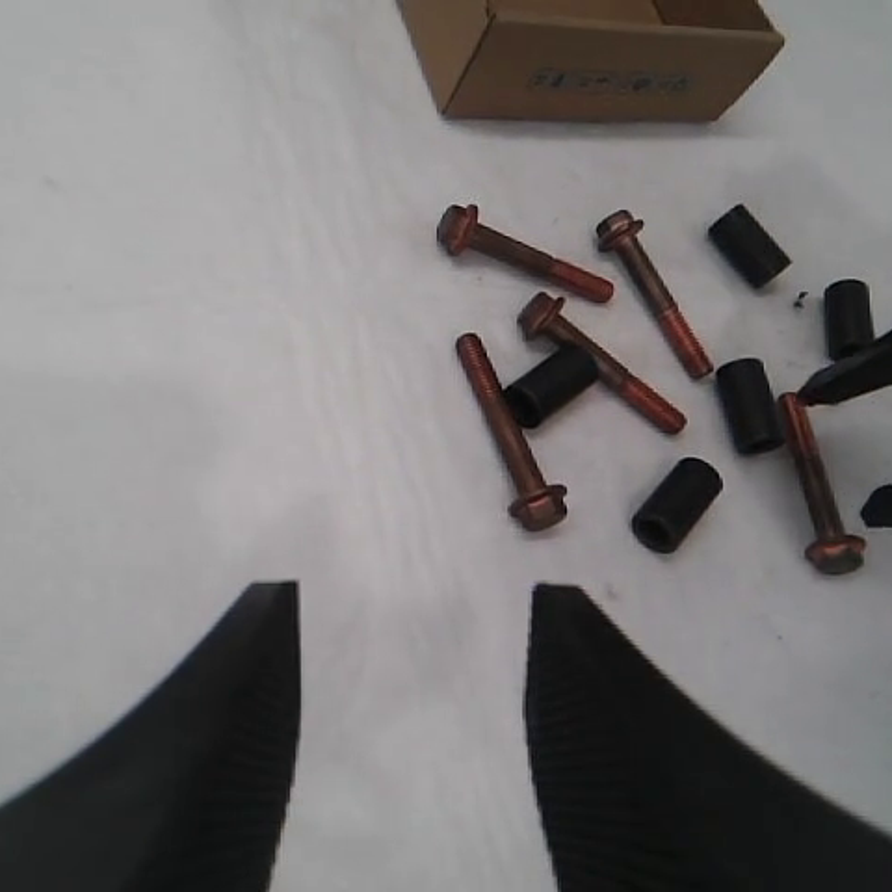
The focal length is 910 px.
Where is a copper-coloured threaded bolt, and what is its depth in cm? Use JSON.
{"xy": [619, 231], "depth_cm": 37.6}
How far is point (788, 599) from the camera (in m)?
0.341
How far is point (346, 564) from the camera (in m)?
0.291
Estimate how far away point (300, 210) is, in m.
0.356
